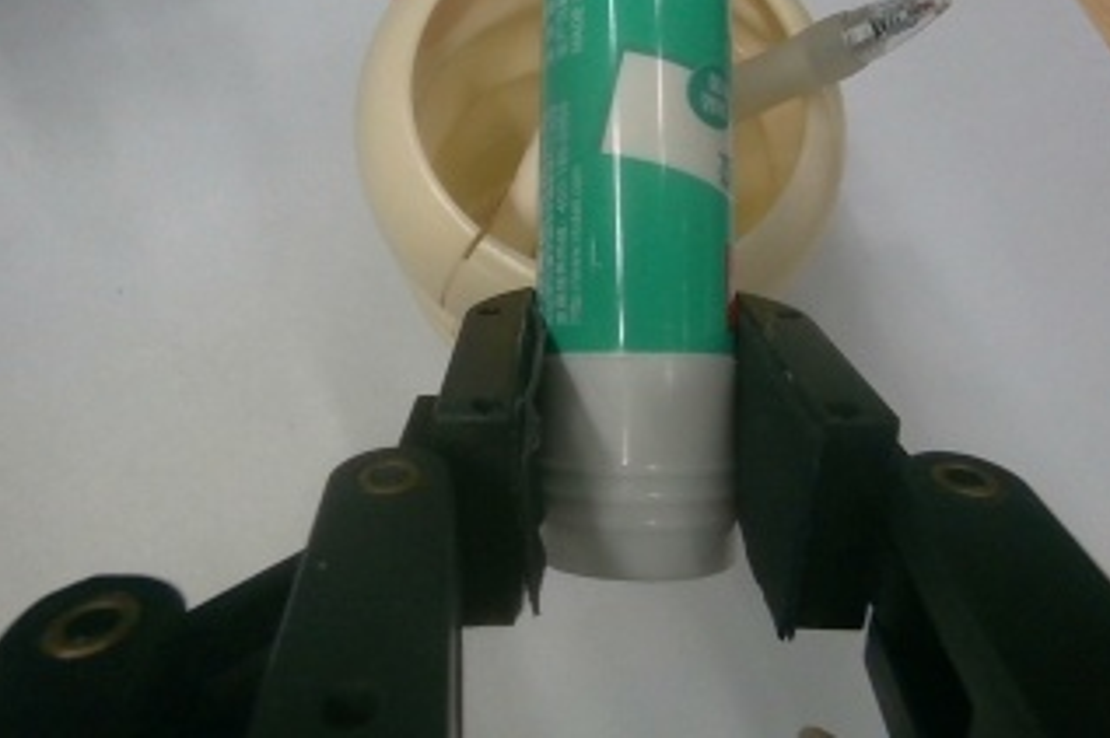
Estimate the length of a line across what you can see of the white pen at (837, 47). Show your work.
Physical span ≈ 1.1 cm
Endpoints: (823, 18), (851, 74)
Span in pixels = √((851 − 823)² + (74 − 18)²) = 63 px
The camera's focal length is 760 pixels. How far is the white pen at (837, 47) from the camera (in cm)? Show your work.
Distance = focal length × physical span / span in pixels = 760 × 1.1 / 63 = 13.3 cm
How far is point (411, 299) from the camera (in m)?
0.237
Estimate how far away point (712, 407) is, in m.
0.091
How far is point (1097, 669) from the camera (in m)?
0.049
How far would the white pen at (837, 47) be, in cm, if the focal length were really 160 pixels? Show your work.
Distance = focal length × physical span / span in pixels = 160 × 1.1 / 63 = 2.8 cm
